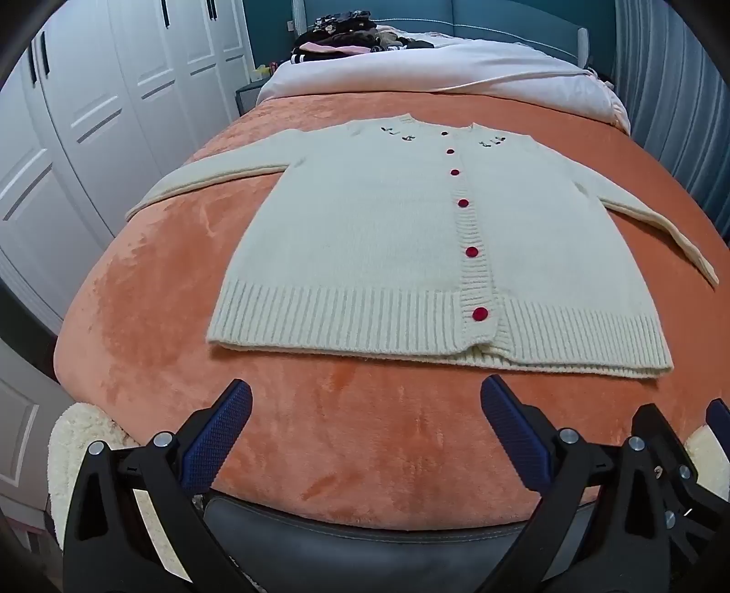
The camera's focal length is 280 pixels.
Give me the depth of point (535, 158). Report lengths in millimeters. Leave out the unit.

396

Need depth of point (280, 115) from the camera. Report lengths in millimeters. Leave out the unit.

650

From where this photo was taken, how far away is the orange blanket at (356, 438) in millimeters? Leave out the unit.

177

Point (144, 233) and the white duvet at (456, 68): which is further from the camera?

white duvet at (456, 68)

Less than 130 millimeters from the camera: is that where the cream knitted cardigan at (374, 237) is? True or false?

false

